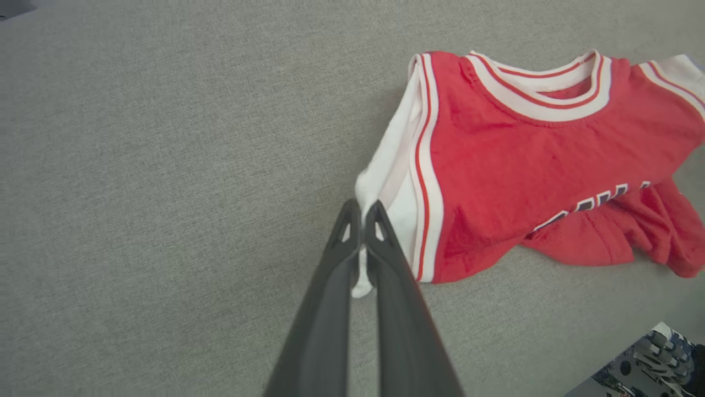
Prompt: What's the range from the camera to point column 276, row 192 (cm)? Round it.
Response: approx. 20 cm

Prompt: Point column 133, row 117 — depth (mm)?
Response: approx. 200 mm

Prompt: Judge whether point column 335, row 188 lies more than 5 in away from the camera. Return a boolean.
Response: true

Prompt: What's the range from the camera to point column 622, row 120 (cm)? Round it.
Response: approx. 21 cm

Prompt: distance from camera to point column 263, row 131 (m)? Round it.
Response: approx. 0.21 m

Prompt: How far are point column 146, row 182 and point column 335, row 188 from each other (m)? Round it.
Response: approx. 0.14 m

